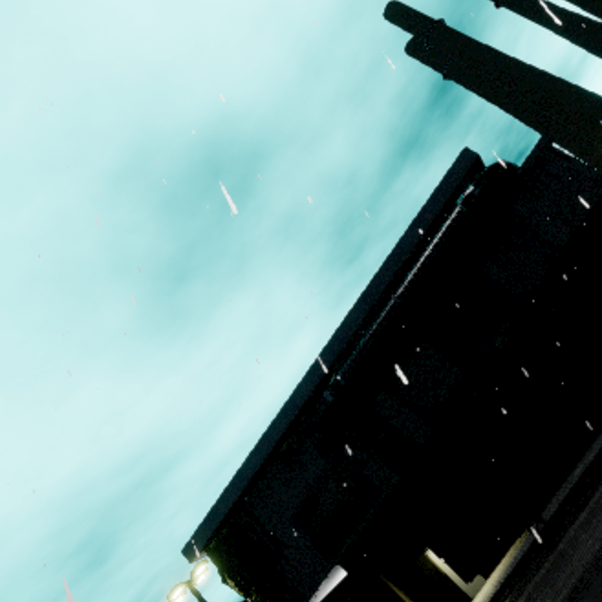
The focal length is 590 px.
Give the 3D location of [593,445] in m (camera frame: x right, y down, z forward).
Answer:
(10.32, 4.91, 20.08)

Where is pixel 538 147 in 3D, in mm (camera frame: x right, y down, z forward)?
(22258, -14397, 50513)

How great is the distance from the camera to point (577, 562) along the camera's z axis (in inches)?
500

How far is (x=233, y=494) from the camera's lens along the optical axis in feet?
91.1

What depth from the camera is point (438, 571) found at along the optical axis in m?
24.6

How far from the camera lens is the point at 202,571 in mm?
29652

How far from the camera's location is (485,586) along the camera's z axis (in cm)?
2296

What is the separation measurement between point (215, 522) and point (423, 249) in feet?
49.8

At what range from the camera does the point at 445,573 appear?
2450cm

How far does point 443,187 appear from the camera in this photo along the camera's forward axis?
24.2 m

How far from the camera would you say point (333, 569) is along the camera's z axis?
87.8 ft

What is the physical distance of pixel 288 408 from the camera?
2686 cm

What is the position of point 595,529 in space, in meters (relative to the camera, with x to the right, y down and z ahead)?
(6.62, 4.97, 13.02)
